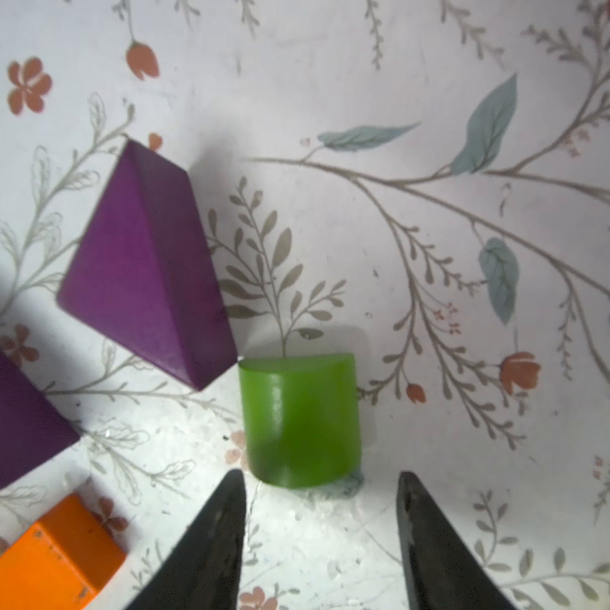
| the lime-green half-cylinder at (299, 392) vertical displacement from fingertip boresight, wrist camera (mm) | 27 up |
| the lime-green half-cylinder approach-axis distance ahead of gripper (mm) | 7 |
